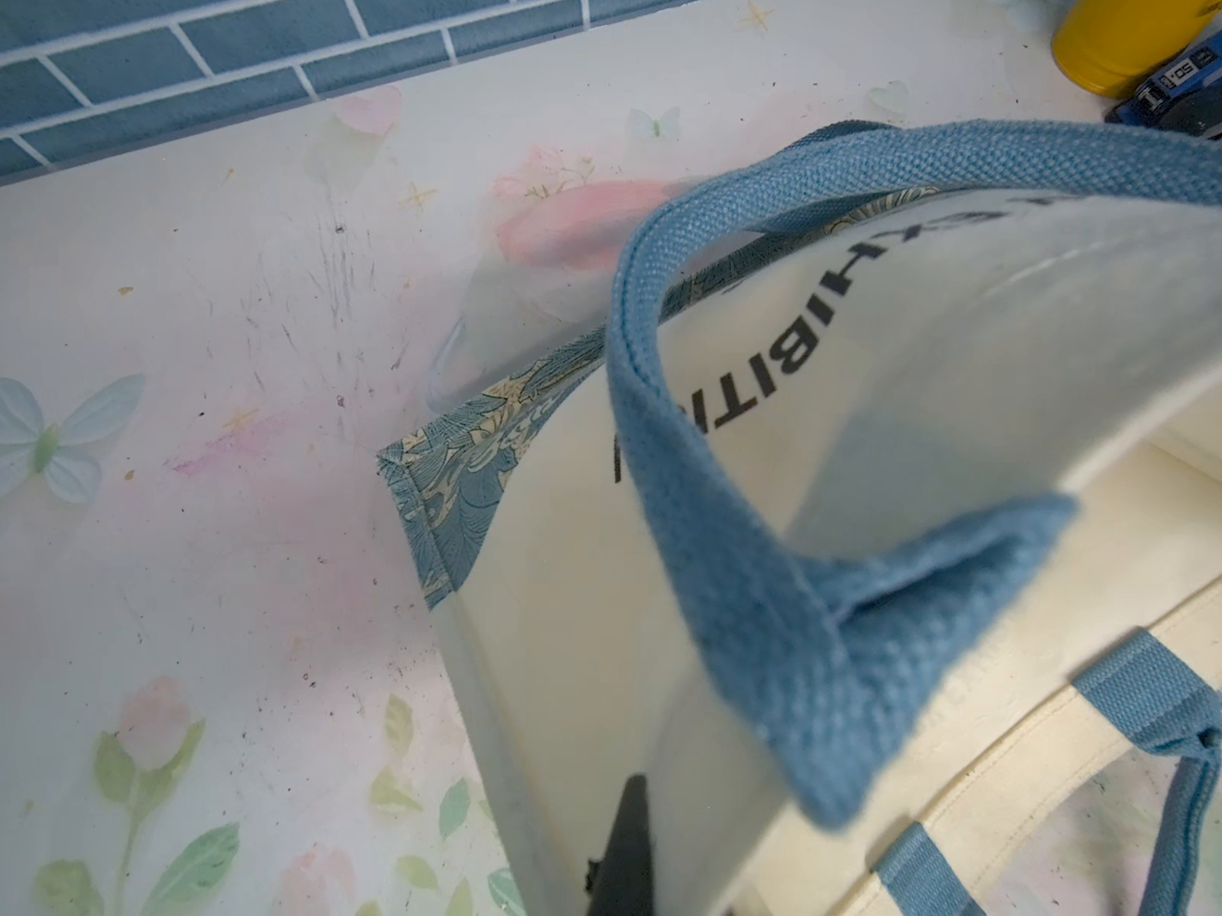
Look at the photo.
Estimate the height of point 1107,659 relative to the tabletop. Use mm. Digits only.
94
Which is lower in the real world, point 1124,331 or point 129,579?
point 129,579
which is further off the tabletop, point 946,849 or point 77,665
point 946,849
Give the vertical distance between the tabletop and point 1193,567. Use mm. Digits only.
120
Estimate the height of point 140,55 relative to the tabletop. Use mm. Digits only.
33
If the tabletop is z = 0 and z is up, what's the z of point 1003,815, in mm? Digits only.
59
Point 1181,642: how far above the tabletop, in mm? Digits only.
107
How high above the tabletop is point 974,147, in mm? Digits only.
206
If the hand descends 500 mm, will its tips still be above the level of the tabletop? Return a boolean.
False.
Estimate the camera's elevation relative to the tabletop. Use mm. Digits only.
318
